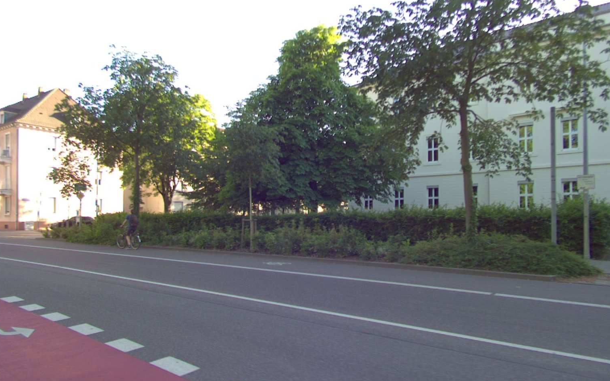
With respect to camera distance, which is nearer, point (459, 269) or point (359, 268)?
point (459, 269)

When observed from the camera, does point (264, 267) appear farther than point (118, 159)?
No

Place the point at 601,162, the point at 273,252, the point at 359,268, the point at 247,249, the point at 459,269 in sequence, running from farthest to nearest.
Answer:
the point at 601,162
the point at 247,249
the point at 273,252
the point at 359,268
the point at 459,269

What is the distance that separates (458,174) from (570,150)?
741 centimetres

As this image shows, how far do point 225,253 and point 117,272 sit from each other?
6.24 meters

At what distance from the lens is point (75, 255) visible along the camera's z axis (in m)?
15.2

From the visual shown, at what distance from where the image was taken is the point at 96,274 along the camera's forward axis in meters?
9.69

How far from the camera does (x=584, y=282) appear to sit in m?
9.64

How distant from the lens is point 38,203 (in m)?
42.5

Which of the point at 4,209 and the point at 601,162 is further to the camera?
the point at 4,209

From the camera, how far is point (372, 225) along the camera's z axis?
19318mm

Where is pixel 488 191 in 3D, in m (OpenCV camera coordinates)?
(14.04, 0.07, 31.80)

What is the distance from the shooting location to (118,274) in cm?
981

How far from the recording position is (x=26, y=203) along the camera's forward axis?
136ft

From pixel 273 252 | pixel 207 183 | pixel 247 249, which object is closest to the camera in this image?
pixel 273 252

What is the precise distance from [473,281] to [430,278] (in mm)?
981

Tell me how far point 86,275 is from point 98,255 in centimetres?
631

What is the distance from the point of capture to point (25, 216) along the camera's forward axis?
4125 cm

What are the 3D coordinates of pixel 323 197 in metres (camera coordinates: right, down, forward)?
(1.20, 0.43, 26.40)

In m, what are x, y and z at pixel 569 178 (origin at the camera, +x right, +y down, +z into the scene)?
(17.75, -0.77, 28.29)

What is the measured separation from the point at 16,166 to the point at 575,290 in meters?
49.2

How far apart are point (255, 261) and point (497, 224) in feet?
31.7

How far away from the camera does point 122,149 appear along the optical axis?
72.2 feet
